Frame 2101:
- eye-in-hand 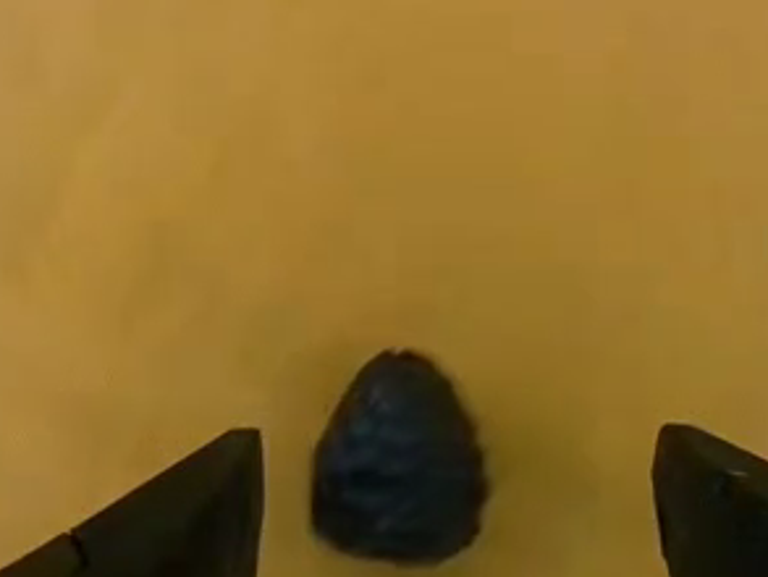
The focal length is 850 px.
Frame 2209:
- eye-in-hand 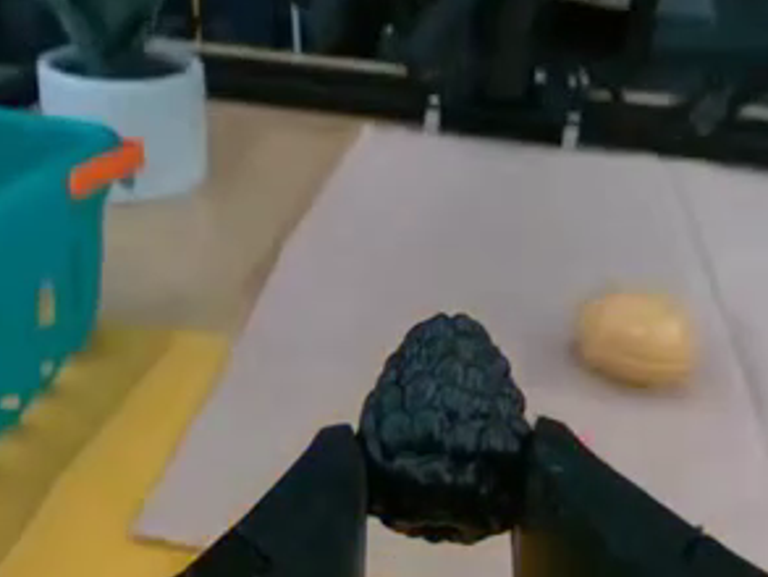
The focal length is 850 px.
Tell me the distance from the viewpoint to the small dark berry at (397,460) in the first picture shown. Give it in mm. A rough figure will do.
108 mm
